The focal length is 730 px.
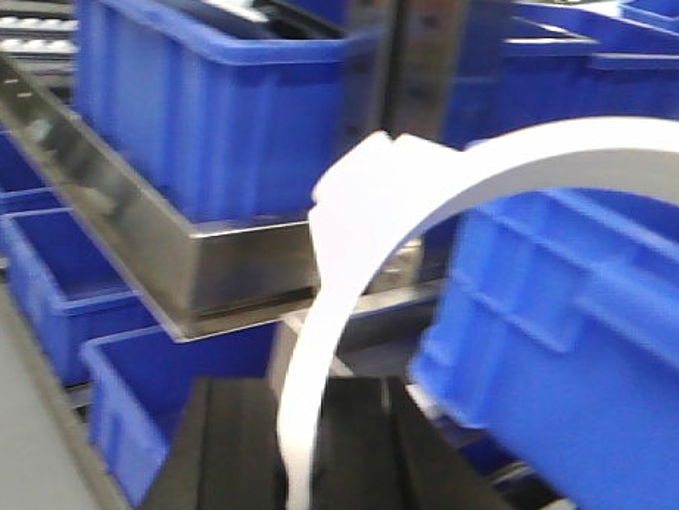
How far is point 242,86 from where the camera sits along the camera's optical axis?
1.843 feet

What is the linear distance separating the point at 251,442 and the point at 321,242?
0.047 meters

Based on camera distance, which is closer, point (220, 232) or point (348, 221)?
point (348, 221)

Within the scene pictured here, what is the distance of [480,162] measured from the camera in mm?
113

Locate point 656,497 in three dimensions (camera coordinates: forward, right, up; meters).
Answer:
(0.375, 0.154, -0.118)

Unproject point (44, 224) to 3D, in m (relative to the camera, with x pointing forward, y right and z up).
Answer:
(1.262, -0.517, 0.053)

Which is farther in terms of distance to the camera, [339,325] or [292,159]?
[292,159]

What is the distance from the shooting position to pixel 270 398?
106 millimetres

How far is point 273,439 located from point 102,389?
0.909 m

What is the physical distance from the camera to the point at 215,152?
0.586 metres

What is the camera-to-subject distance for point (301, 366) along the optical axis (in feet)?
0.341

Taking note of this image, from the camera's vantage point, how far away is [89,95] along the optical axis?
77.0cm

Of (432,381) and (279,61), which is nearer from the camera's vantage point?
(432,381)

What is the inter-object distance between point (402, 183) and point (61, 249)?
126.9 centimetres

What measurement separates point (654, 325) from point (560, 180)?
0.248 meters

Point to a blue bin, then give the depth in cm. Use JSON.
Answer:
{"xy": [217, 96], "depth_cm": 56.7}

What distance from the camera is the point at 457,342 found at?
1.507ft

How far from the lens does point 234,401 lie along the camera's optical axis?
0.338ft
